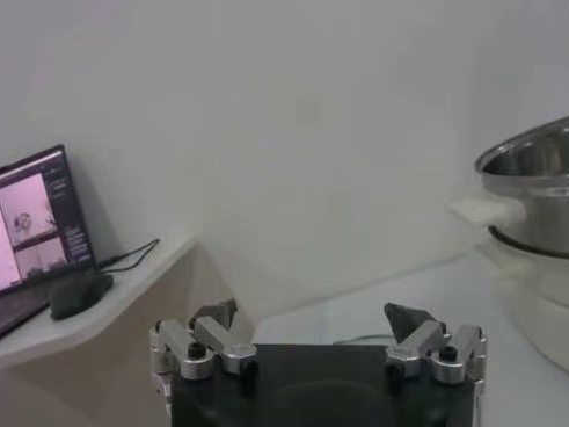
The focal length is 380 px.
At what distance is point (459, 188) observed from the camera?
26.46 inches

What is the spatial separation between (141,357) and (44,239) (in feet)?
1.05

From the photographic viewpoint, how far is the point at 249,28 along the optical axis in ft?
2.17

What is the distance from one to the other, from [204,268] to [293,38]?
46.4 centimetres

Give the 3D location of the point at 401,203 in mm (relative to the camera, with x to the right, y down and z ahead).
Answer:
(215, -18, 692)

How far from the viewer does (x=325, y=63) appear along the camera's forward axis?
656 millimetres

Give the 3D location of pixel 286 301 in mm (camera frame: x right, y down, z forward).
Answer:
(5, 176, 767)

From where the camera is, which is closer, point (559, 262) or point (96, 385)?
point (559, 262)

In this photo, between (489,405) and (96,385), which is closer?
(489,405)

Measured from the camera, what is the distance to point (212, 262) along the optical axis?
0.77 metres

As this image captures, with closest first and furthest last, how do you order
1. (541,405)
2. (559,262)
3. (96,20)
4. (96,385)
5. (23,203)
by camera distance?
1. (559,262)
2. (541,405)
3. (96,20)
4. (23,203)
5. (96,385)

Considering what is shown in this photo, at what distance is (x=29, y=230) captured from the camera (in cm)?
77.0

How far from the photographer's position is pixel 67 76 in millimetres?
727

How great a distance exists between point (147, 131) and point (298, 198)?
312mm

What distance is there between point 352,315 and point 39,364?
2.451ft

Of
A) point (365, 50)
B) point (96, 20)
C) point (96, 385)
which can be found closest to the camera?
point (365, 50)

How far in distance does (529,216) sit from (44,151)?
81.2 centimetres

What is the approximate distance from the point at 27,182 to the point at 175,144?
31.3cm

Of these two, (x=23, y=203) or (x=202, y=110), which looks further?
(x=23, y=203)

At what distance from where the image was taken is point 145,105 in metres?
0.72

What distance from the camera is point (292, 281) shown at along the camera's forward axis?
757 mm

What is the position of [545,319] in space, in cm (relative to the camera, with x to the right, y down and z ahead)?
(26.8, 10.9, 37.8)

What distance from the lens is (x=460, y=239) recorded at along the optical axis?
2.271 ft
